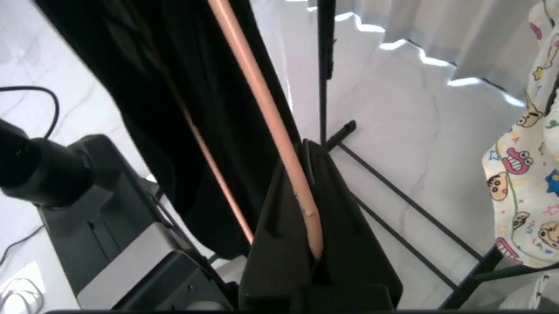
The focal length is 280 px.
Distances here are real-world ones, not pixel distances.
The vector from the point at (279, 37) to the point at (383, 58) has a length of 60.1 cm.
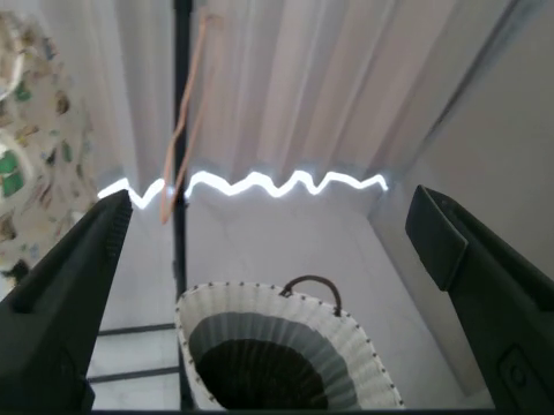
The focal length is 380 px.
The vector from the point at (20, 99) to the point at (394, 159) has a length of 150.7 cm.
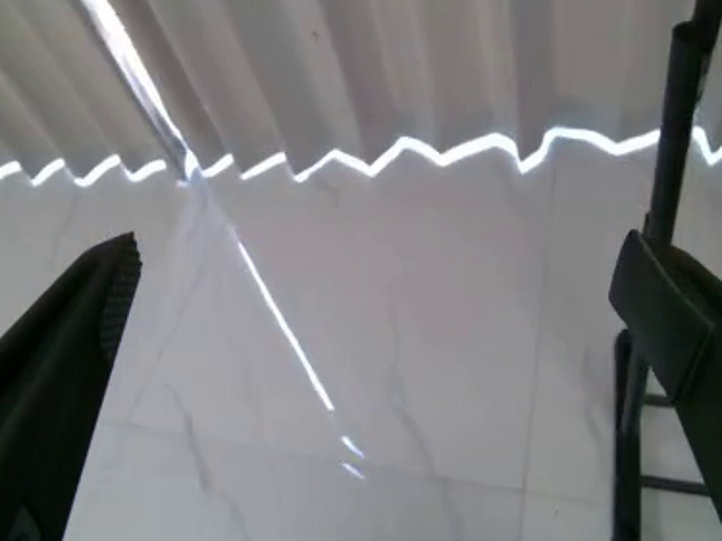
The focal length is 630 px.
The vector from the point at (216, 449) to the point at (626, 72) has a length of 110.8 cm.
